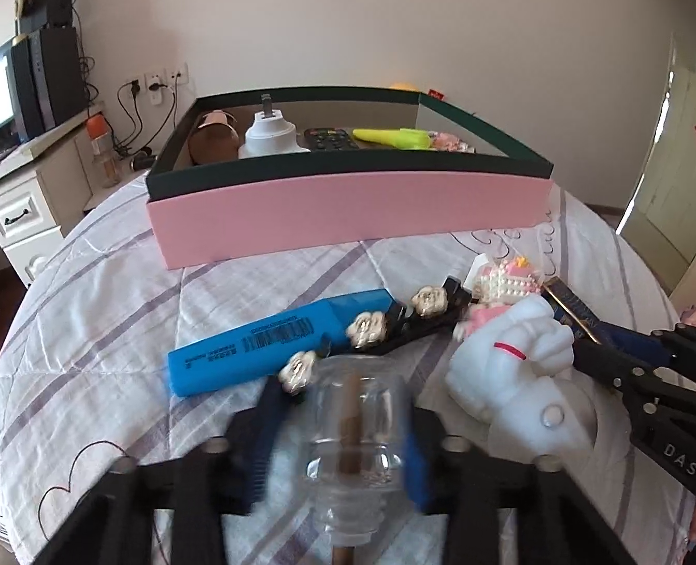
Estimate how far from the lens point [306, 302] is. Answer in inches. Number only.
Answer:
6.1
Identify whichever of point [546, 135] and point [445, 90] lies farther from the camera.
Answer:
point [546, 135]
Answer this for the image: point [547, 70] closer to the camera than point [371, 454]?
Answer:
no
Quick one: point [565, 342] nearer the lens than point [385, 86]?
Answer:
yes
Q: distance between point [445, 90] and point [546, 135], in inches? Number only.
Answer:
31.4
